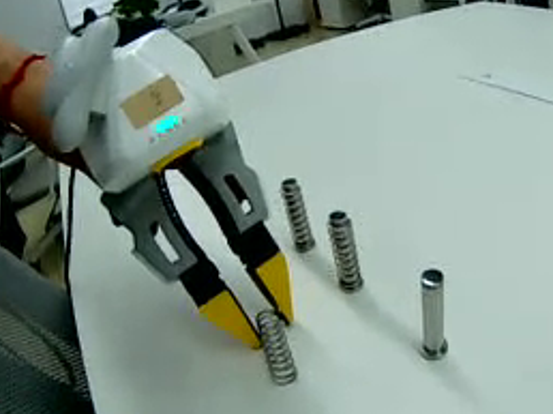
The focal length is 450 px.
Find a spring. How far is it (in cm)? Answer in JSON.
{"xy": [275, 346], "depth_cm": 25.4}
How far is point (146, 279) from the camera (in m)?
0.366
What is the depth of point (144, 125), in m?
0.179
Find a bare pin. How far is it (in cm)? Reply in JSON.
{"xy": [434, 312], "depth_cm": 22.9}
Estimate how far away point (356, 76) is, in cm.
71.6
